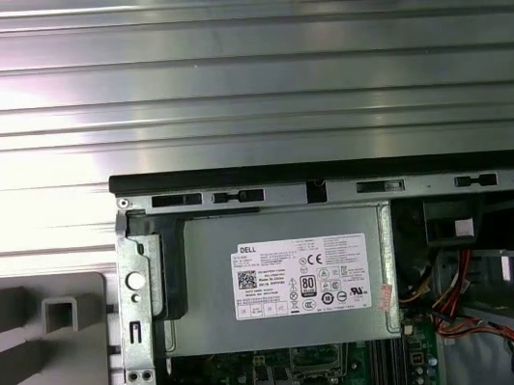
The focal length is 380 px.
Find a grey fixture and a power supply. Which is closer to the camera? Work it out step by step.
Grey fixture: pixel (54, 377), depth ≈ 35.8 cm
Power supply: pixel (290, 284), depth ≈ 21.6 cm
Comparison: 21.6 < 35.8
Answer: power supply
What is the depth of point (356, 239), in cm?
21.8
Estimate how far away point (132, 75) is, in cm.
37.9
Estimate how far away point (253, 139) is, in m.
0.380
